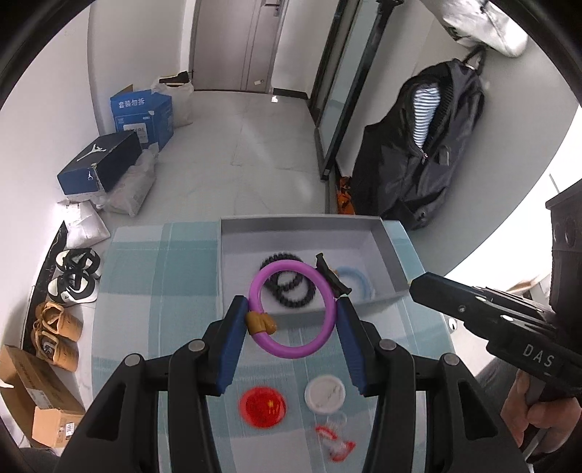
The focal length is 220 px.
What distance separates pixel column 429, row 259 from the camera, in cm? 48.6
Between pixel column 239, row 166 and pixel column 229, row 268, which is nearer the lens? pixel column 229, row 268
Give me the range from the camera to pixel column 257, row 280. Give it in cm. 12.4
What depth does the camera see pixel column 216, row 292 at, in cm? 22.7
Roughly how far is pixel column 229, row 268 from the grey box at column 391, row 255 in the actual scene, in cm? 18.2
